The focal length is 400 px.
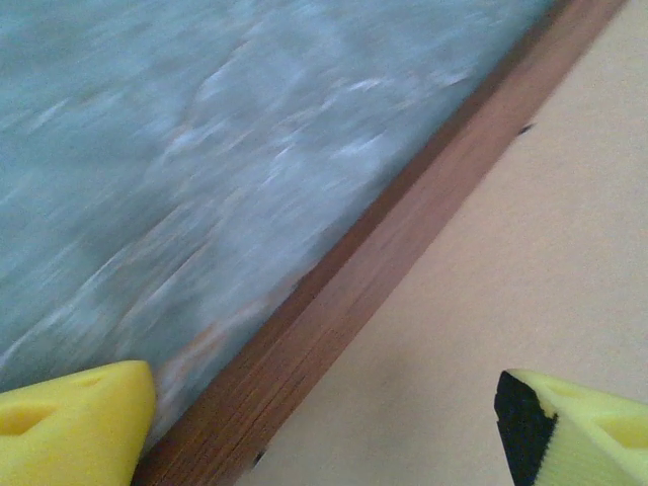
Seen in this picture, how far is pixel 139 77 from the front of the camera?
9.2 cm

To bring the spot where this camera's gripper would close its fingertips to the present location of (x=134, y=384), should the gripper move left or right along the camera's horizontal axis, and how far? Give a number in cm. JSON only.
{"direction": "left", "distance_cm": 4.2}

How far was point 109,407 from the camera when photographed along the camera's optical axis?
0.255 feet

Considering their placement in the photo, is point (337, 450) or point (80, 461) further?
point (337, 450)

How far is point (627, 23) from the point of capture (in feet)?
0.511

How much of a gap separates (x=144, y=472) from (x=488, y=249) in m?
0.116

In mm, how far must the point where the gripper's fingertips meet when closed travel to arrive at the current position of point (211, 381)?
29

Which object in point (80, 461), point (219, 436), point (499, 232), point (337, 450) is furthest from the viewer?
point (499, 232)

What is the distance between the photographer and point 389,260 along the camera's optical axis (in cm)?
10.6

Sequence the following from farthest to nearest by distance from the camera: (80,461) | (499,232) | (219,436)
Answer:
(499,232) > (219,436) > (80,461)

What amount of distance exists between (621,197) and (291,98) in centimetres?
13.8

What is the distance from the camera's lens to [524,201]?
0.137m

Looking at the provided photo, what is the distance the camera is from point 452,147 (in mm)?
113

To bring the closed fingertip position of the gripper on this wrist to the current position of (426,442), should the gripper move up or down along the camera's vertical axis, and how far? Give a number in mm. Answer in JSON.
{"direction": "down", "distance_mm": 28}

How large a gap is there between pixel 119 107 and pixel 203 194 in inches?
1.05

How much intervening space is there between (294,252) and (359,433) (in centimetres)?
5.7

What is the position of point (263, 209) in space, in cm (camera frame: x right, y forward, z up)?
(-1.4, 10.4, 0.9)

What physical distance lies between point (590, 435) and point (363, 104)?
0.301 ft

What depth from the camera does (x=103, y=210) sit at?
9.0 cm

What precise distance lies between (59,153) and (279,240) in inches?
2.11

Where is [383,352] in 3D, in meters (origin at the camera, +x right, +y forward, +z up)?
(0.019, 0.118, -0.032)

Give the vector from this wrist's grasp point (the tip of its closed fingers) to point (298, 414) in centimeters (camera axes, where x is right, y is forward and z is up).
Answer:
(-0.7, 1.5, -1.2)

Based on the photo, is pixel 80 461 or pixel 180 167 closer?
pixel 80 461

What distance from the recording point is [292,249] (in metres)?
0.107

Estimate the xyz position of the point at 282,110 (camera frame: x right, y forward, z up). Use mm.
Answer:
(-9, 105, 35)

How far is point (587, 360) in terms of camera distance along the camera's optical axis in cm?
15.2
